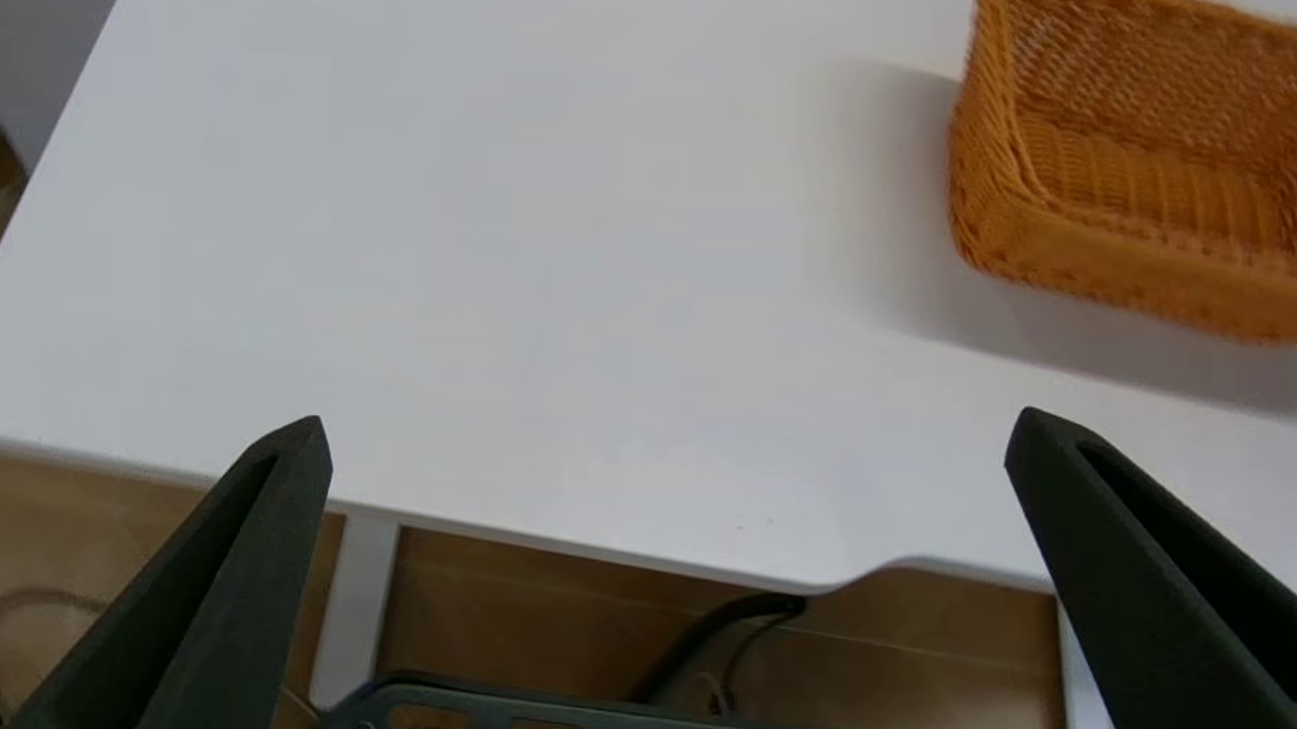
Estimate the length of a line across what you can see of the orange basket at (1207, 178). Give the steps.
Real span ≈ 17.9 cm
Edges: (1192, 325), (1271, 22)
Span in the image = √((1271 - 1192)² + (325 - 22)²) = 313 px
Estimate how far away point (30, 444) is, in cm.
37.4
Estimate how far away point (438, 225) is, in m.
0.458
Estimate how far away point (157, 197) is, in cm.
42.9
